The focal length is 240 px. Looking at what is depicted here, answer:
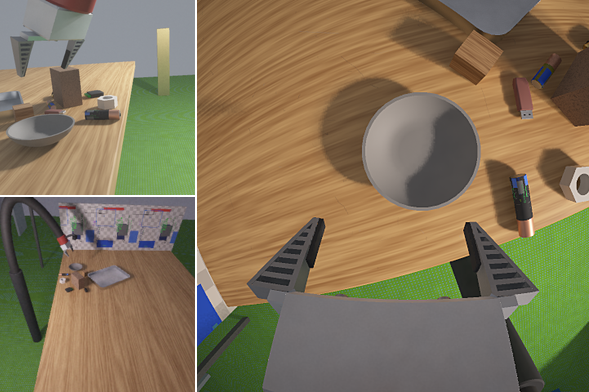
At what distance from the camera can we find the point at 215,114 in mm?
233

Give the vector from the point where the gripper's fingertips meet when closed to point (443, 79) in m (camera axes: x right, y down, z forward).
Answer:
(0.048, -0.131, 0.089)

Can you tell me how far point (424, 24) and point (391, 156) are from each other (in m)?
0.15

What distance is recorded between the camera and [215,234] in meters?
0.26

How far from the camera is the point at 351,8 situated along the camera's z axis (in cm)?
20.3

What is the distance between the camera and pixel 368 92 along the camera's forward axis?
220mm

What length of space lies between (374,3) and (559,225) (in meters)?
1.27

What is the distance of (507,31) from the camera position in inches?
6.97

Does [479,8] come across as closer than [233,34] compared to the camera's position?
Yes

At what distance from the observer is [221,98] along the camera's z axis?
22.9cm

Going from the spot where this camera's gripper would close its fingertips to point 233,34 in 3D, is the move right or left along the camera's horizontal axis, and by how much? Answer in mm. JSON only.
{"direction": "left", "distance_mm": 213}

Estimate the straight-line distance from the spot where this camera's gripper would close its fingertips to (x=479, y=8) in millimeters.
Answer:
248

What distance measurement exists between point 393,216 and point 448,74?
0.15 m

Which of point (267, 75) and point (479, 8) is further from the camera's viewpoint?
point (267, 75)

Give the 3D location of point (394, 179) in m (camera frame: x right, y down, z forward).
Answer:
(0.001, -0.016, 0.226)

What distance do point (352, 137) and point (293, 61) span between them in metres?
0.12

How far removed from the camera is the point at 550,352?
1.18 meters

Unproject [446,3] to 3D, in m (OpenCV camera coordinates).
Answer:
(0.051, -0.189, 0.176)

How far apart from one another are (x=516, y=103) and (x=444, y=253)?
17.6 cm

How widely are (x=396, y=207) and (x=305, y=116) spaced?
0.13 m

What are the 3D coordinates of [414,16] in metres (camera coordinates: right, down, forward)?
(0.021, -0.191, 0.202)

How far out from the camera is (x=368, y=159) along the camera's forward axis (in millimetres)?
211

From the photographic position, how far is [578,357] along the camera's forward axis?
1.19 meters
